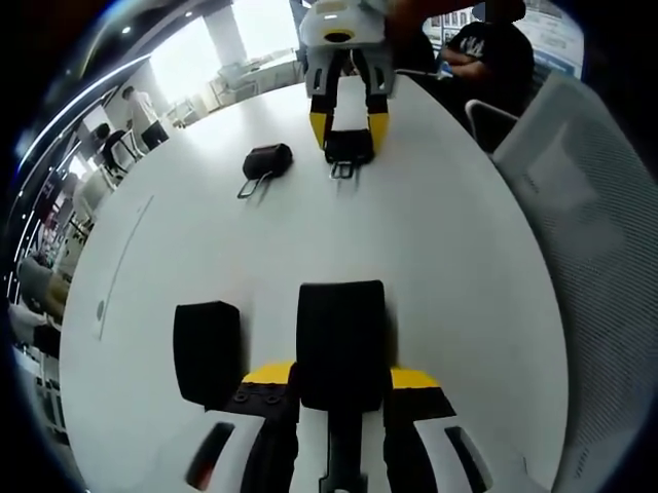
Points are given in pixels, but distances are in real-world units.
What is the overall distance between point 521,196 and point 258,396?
0.984 ft

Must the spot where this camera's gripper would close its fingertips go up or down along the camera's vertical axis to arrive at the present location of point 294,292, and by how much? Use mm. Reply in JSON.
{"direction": "up", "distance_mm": 36}

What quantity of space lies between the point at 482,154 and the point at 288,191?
24.3 cm

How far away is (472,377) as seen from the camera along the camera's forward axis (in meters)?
0.108

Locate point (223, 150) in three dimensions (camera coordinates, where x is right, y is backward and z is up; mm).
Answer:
(-199, -300, 190)

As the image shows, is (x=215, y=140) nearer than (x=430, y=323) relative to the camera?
No

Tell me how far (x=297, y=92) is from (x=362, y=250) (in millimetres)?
495

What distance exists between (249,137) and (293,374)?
367 mm

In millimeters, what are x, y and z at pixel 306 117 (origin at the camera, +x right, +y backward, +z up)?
(-55, -307, 243)

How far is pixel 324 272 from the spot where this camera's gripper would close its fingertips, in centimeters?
6.9

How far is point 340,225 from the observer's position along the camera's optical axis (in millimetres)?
179

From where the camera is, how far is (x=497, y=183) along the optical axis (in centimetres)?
18.3

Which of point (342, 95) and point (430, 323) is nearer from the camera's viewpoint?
point (430, 323)

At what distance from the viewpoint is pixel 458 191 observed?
18.2 centimetres

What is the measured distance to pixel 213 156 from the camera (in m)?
0.299

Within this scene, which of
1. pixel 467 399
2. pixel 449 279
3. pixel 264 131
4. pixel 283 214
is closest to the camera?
pixel 467 399

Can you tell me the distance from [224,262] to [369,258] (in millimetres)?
128

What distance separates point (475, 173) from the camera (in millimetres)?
193

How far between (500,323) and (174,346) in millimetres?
233

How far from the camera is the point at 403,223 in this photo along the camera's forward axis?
0.172 meters

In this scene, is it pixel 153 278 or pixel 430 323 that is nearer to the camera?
pixel 430 323

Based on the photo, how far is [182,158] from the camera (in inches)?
13.46

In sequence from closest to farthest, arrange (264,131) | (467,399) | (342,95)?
1. (467,399)
2. (264,131)
3. (342,95)

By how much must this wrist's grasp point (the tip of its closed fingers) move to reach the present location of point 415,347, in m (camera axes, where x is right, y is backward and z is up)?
(0.045, -0.010, 0.004)

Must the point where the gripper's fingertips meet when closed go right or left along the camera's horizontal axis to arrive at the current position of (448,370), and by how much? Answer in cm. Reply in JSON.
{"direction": "right", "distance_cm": 6.6}

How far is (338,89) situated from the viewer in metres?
0.382

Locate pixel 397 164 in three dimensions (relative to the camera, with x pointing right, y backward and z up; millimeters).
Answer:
(61, -209, 102)
